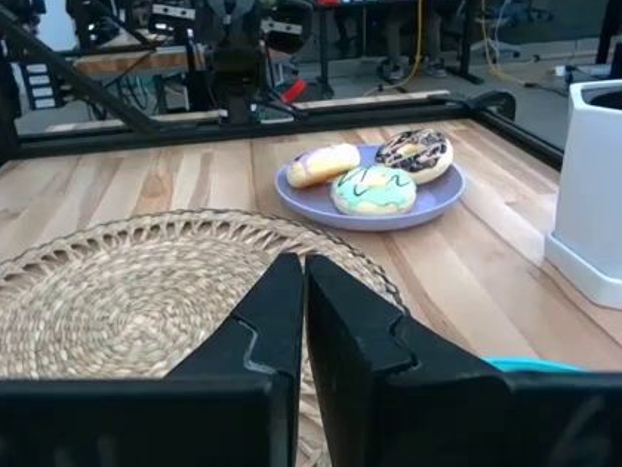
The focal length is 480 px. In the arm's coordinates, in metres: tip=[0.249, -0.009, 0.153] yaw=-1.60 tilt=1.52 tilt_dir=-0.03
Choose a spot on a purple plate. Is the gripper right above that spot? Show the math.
Purple plate: pixel (307, 200)
Where the gripper would land: below the picture
Gap right in the picture ~ 0.018 m
Gap up in the picture ~ 0.374 m
Picture right, in the arm's axes = (cos(yaw), sin(yaw)) = (cos(-1.60), sin(-1.60)) = (-0.029, -1.000)
Picture up, in the arm's axes = (-sin(yaw), cos(yaw)) = (1.000, -0.029)
Move = gap right * picture right + gap up * picture up = 0.018 * (-0.029, -1.000) + 0.374 * (1.000, -0.029) = (0.373, -0.029) m
Goal = tip + move = (0.249, -0.009) + (0.373, -0.029) = (0.622, -0.038) m
Length of the move = sqrt(0.373**2 + (-0.029)**2) = 0.374 m
Lined up (within 0.02 m)? 0.374 >= 0.02, so no
